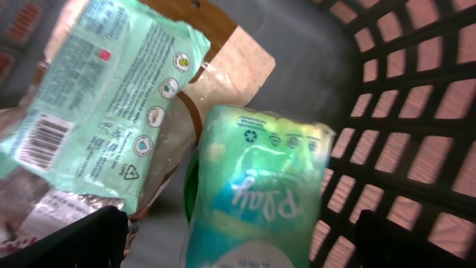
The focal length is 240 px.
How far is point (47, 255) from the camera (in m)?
0.060
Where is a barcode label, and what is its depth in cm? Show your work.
Position in the image: (42, 144)
Edges: (31, 166), (55, 117)
Apparent span = √((55 - 31)² + (166 - 117)²) = 55 px
Physical span ≈ 2.8 cm
Distance = focal length × physical span / apparent span = 240 × 2.8 / 55 = 12.2 cm
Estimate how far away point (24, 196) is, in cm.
14.0
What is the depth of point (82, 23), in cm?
13.7
